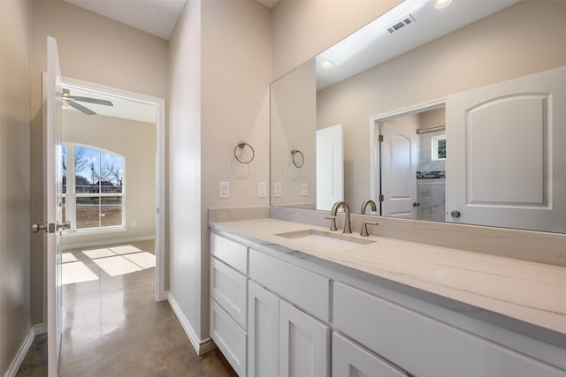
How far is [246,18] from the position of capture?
6.28 feet

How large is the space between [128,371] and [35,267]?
1.17 meters

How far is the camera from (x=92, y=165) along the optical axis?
15.9 ft

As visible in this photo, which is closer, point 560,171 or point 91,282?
point 560,171

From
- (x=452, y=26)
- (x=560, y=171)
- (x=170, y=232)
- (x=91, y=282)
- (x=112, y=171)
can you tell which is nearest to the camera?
(x=560, y=171)

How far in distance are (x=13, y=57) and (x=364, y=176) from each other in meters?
2.34

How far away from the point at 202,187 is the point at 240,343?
101 centimetres

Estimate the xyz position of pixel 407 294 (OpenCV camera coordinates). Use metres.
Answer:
(0.33, 0.28, 0.63)

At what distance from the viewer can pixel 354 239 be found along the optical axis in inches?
49.8

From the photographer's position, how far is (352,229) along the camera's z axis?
141cm

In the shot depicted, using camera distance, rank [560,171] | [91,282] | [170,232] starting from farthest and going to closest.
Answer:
[91,282]
[170,232]
[560,171]

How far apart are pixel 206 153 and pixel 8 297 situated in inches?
57.5

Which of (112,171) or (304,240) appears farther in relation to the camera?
(112,171)

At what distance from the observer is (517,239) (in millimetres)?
870

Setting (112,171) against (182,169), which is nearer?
(182,169)

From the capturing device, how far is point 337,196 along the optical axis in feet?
5.18

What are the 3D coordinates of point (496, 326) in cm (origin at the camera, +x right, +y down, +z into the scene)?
(45, 29, 50)

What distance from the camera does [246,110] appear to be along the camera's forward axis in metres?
1.92

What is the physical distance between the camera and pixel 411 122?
124 cm

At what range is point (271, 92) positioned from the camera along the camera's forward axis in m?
2.06

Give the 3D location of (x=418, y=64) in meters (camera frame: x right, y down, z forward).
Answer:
(0.70, -0.64, 1.22)

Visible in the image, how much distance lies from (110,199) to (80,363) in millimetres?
4261

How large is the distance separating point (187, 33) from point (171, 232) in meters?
1.83
